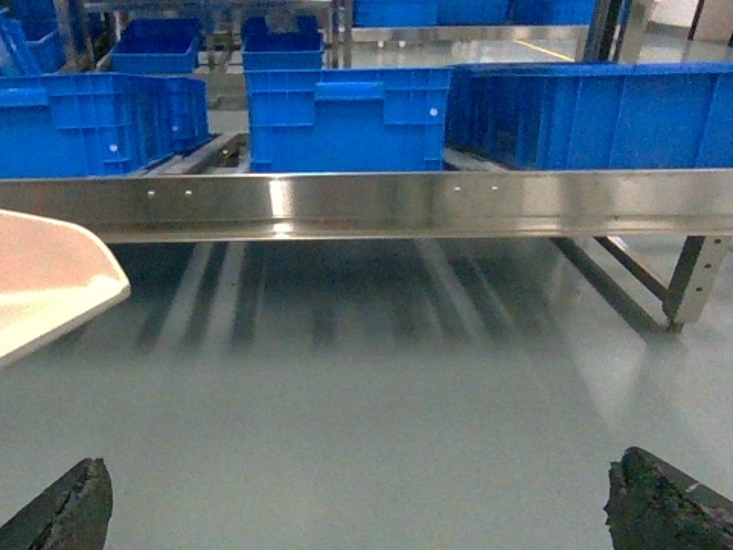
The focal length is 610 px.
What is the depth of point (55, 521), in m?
0.08
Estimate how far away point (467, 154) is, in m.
1.25
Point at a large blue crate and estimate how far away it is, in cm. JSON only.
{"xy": [329, 118], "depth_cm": 94.1}
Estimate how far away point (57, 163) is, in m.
1.02
